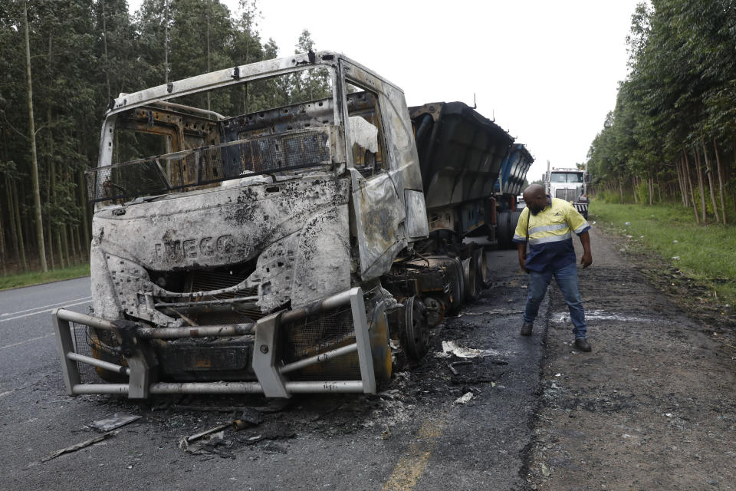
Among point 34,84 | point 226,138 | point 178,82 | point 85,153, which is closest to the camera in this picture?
point 178,82

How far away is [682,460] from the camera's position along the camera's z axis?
269 centimetres

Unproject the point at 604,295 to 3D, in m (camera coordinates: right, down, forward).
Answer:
(3.22, 0.68, 6.95)

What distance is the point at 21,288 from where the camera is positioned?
12.2 metres

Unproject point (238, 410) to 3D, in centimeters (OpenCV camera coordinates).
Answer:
(-91, 116, 360)

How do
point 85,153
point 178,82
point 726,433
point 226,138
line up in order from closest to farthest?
point 726,433, point 178,82, point 226,138, point 85,153

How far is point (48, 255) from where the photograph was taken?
22406 mm

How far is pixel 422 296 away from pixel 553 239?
4.87 feet

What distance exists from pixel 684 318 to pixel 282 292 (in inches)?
185

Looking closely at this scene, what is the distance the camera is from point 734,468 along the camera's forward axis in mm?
2586

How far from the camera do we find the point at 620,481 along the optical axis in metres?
2.51

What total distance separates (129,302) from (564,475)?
2986 millimetres

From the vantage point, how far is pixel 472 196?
805cm

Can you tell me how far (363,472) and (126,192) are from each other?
112 inches

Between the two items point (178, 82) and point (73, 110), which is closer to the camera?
point (178, 82)

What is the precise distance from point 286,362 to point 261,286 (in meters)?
0.54

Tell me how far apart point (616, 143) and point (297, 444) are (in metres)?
37.5

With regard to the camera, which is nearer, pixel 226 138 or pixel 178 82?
pixel 178 82

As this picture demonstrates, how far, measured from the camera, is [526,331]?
5.12 meters

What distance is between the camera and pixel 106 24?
2028 cm

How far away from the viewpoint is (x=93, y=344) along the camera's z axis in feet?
12.6

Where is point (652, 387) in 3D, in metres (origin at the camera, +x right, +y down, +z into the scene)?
(2.07, 1.03, 3.71)

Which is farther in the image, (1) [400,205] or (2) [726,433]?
(1) [400,205]
